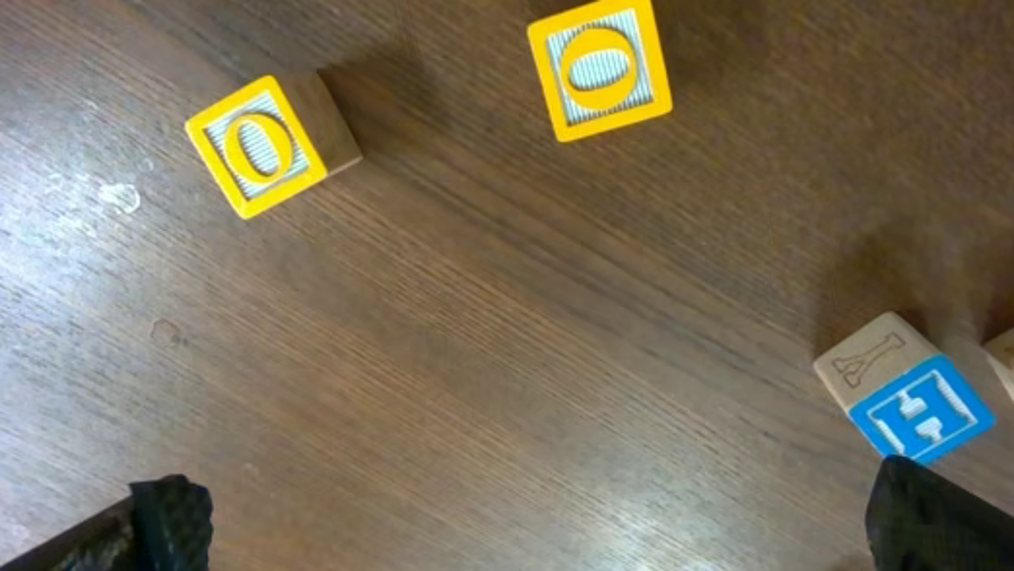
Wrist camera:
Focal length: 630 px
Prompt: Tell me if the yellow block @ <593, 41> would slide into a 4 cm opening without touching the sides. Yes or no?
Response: Yes.

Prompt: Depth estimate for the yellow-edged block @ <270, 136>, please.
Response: 16.9 cm.

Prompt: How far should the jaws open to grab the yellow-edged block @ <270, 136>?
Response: 4.0 cm.

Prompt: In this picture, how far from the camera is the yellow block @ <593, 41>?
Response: 15.3 cm.

